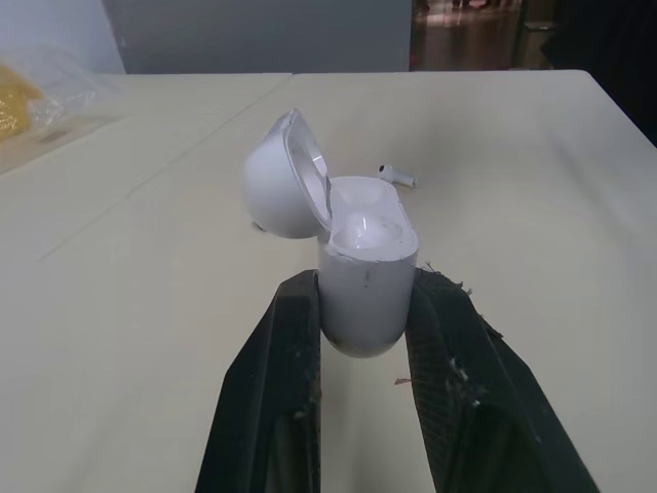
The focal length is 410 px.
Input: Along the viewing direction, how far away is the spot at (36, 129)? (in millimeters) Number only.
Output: 419
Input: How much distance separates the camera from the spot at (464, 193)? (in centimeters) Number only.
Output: 27.2
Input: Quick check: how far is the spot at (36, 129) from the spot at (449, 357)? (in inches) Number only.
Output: 19.8
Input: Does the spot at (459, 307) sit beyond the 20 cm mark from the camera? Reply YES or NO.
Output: NO
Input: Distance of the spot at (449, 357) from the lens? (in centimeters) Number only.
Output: 6.4
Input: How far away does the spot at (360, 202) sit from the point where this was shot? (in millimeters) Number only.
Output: 86
